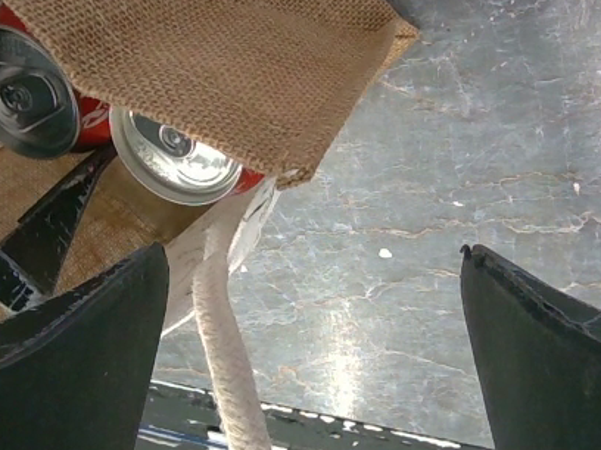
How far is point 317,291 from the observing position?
0.37 meters

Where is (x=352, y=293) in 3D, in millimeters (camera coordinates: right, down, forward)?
(33, 43, 363)

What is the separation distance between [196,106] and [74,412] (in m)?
0.09

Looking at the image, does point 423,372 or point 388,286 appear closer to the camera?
point 388,286

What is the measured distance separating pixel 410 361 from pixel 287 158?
0.25m

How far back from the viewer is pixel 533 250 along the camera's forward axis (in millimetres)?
307

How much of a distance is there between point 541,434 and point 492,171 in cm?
21.2

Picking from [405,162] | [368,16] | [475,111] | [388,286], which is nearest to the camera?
[368,16]

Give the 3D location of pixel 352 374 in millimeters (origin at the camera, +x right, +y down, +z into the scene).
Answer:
(36, 102, 399)

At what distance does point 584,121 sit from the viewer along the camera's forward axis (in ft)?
0.87

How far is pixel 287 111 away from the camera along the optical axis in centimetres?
17.4

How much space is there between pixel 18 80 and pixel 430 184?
0.659ft

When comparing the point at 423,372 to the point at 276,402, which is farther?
the point at 276,402

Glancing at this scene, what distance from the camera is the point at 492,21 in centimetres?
25.5

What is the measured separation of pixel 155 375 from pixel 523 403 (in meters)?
0.41

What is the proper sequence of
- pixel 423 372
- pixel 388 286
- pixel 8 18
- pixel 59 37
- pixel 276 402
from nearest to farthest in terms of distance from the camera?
pixel 59 37 → pixel 8 18 → pixel 388 286 → pixel 423 372 → pixel 276 402

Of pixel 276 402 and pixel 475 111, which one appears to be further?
pixel 276 402

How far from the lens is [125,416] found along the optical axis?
11.9 centimetres

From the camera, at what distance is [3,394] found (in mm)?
73

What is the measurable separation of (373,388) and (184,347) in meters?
0.15

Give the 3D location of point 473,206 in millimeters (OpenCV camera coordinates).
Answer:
(93, -10, 305)

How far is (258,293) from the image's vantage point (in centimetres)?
38.9

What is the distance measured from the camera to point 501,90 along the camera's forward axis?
270 millimetres
